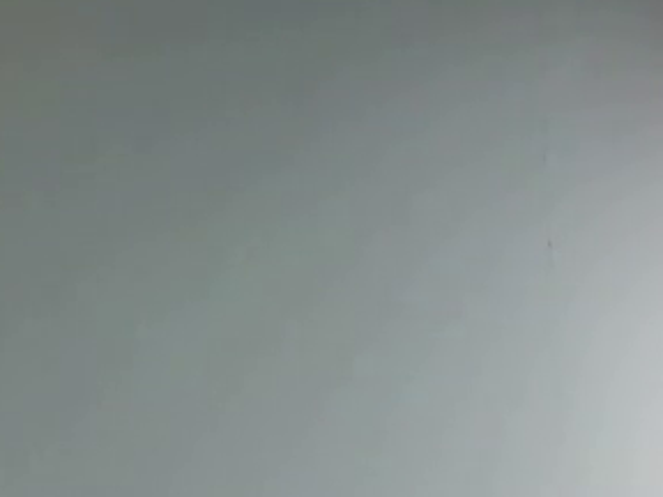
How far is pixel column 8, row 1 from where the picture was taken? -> Roughly 18.9 in.
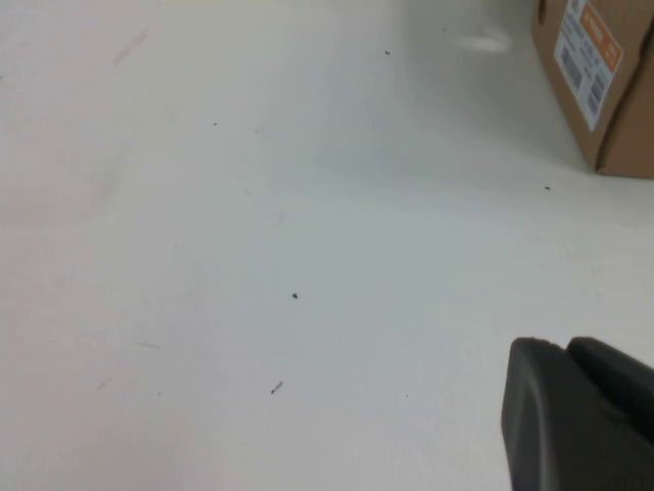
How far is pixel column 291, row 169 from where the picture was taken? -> Roughly 14.1 in.
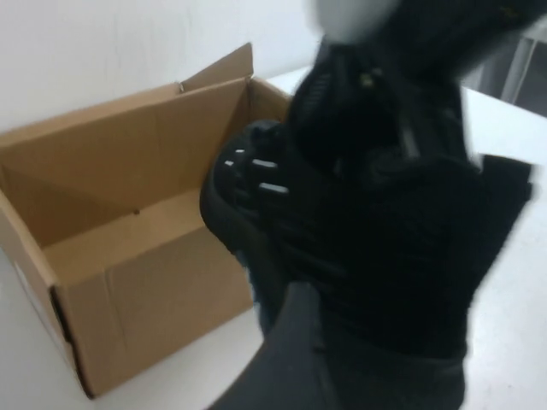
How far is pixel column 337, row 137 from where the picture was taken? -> Roughly 9.2 in.
